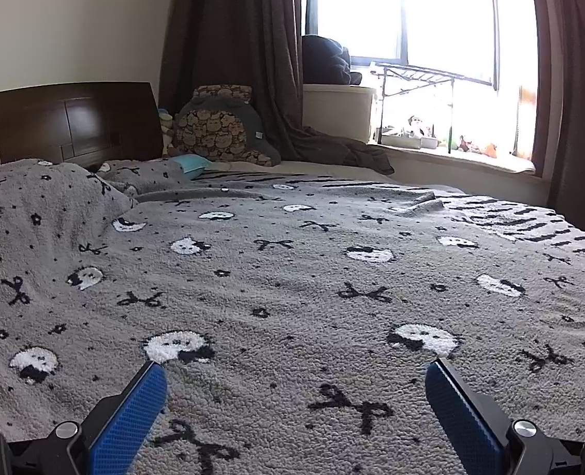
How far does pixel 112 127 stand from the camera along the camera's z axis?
3.862 ft

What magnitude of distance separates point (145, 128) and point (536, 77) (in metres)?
2.094

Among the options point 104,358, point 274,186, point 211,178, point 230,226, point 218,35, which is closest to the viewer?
point 104,358

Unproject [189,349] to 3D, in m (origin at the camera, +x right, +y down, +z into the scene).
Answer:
(-0.127, 0.134, 0.358)

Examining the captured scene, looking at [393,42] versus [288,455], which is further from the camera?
[393,42]

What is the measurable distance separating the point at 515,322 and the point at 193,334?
0.464 metres

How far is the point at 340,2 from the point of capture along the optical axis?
1907mm

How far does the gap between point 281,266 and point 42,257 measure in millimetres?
498

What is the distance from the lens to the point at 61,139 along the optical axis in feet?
2.993

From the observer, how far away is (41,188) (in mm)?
559

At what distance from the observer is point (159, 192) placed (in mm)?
962

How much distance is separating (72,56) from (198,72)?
73.8cm

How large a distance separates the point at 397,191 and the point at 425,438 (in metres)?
0.909

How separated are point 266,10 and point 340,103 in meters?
0.629

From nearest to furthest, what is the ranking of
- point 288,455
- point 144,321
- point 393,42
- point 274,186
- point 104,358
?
point 288,455, point 104,358, point 144,321, point 274,186, point 393,42

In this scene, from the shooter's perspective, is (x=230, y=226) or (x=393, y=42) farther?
(x=393, y=42)

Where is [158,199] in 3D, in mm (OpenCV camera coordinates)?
(-419, -125, 940)

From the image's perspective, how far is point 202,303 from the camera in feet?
1.476

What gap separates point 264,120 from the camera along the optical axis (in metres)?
1.550

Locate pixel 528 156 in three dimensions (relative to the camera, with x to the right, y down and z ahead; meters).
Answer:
(1.329, -0.506, 1.416)

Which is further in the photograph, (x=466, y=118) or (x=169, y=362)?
(x=466, y=118)

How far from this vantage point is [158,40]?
1.422 meters

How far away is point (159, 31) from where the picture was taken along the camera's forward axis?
1.399 meters
